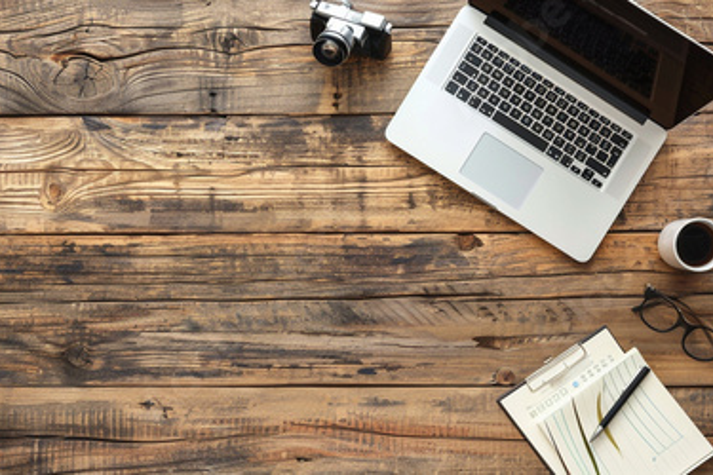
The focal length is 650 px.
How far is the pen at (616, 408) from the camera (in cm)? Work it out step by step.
Edges: (648, 366), (589, 442)
Real size across the line of sight: about 18.4 cm
Apparent size = sqrt((648 - 589)^2 + (442 - 366)^2) = 96 px
Depth = focal length * real size / apparent size = 650 * 18.4 / 96 = 124.6 cm
